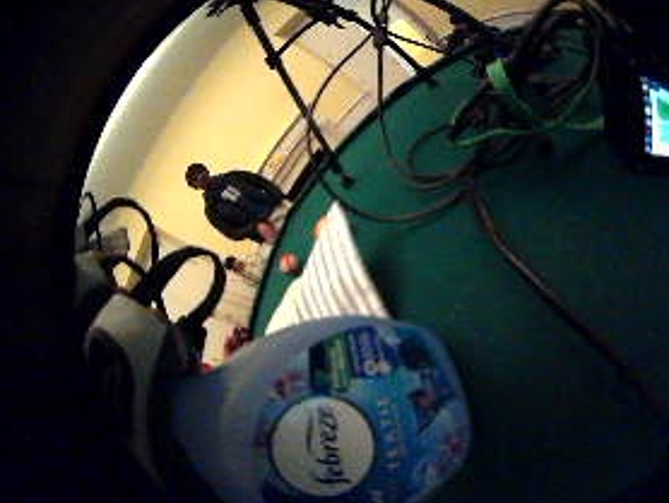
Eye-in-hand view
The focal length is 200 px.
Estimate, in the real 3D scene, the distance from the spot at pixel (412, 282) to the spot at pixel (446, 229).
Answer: 62 millimetres
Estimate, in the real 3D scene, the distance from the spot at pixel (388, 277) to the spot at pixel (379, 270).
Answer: 24 millimetres
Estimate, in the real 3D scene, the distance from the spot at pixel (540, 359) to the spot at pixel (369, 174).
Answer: 443 millimetres
